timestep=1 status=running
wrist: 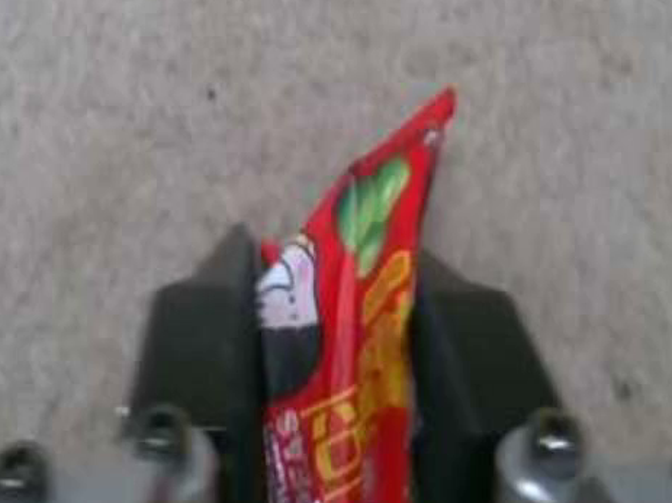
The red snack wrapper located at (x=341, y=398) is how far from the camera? 10.9 cm
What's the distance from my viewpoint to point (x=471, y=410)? 9.5 cm
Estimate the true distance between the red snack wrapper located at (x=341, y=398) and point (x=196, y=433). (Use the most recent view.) 2.8 cm
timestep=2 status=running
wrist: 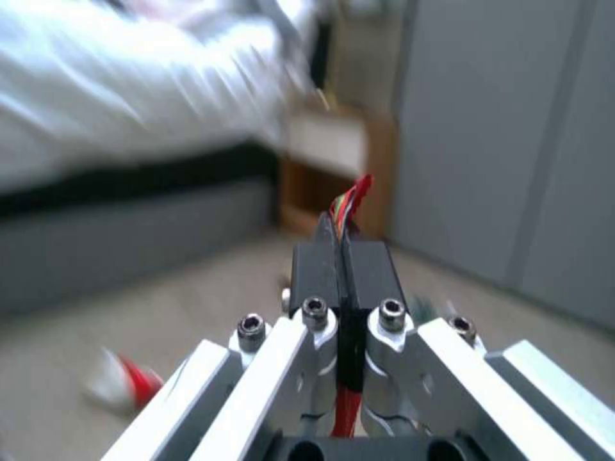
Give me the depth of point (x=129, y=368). 56.9 cm
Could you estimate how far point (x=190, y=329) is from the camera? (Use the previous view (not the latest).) 10.1 cm
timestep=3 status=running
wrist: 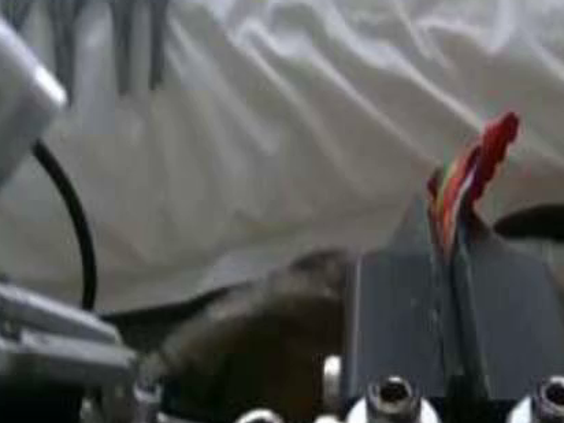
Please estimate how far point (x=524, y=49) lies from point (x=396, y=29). 15.4 cm
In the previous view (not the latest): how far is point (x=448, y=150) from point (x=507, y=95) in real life 25.2 cm
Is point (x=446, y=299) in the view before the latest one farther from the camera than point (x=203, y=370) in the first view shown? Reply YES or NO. YES
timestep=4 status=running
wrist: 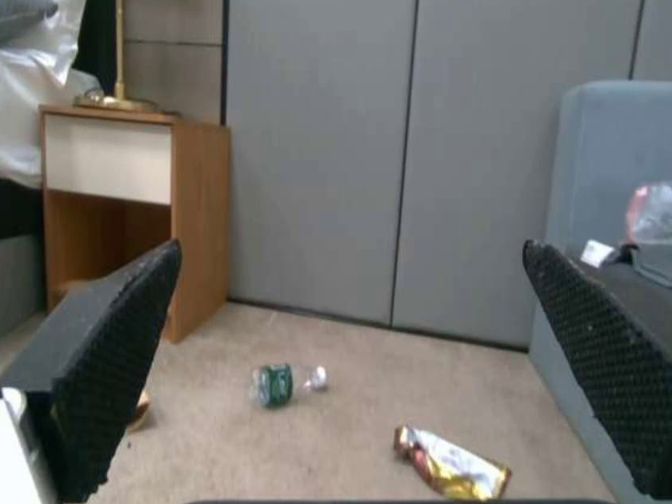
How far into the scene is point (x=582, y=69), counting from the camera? 105.9 cm
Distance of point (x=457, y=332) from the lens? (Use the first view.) 10.6 cm
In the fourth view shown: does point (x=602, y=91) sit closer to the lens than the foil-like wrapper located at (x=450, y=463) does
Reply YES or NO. NO
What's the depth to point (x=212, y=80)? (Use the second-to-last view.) 67.2 cm
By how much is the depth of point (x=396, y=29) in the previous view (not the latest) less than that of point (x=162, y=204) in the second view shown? 21.0 cm
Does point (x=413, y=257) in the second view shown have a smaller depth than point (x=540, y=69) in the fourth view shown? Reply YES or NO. NO
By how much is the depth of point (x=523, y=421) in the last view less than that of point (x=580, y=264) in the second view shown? 22.5 cm
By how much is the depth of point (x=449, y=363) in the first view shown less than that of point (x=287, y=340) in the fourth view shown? 102.3 cm
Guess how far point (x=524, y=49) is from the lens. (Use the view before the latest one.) 72.3 cm
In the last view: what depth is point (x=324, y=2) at 112.7 cm
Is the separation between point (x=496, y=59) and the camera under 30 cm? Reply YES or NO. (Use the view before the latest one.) NO
